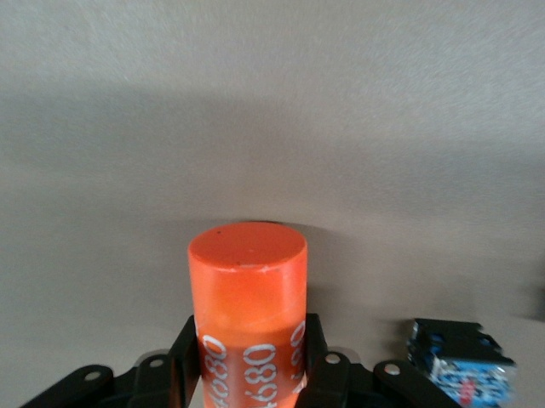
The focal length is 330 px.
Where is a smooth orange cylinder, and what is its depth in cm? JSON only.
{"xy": [247, 265], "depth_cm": 11.3}
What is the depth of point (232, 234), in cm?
13.6
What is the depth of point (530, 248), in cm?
14.8
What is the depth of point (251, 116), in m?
0.136
